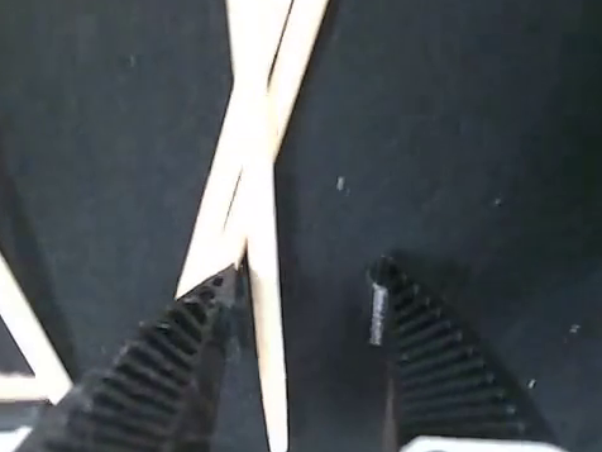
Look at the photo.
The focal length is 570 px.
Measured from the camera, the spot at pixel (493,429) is 0.088 metres away.
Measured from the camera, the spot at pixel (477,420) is 0.089 metres away.
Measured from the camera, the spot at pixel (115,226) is 0.127 metres away.
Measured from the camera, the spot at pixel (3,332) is 0.142 metres away.
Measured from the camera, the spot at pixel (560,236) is 0.128 metres away.
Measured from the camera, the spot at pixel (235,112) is 0.116 metres away.
